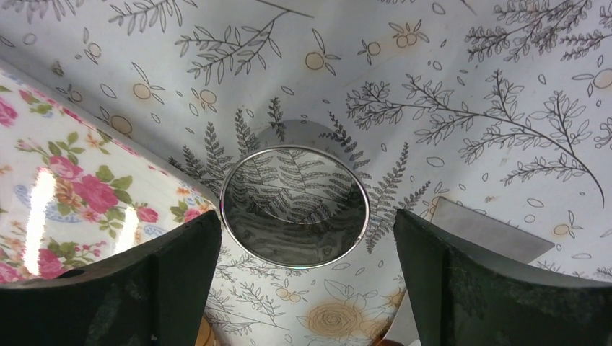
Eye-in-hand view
Find the depth of pixel (467, 144).
(a) 6.4 in
(b) 3.0 in
(c) 28.5 in
(d) 13.5 in
(a) 6.4 in
How far off is pixel (322, 59) from whoever took this picture?
(a) 5.7 in
(b) 12.4 in
(a) 5.7 in
Would you say pixel (440, 295) or pixel (468, 215) is farther from the camera?
(a) pixel (440, 295)
(b) pixel (468, 215)
(b) pixel (468, 215)
Give me the range from the camera to pixel (295, 244).
(a) 21.6 in
(b) 7.0 in
(c) 12.3 in
(b) 7.0 in
how far between pixel (444, 22) and pixel (468, 215)
(a) 6.0 in
(b) 3.0 in
(c) 2.1 in
(d) 4.3 in
(d) 4.3 in
how far is pixel (295, 244) from pixel (427, 133) in real life
(a) 3.7 in
(b) 1.8 in
(c) 0.9 in
(a) 3.7 in
How far away from the viewer does pixel (444, 22) sit?
(a) 2.6 in
(b) 5.3 in
(c) 1.2 in
(b) 5.3 in
If you measured straight from pixel (467, 144) to pixel (440, 295) with a ruler, what would you get?
(a) 3.7 in
(b) 2.0 in
(c) 12.5 in
(d) 6.8 in
(a) 3.7 in
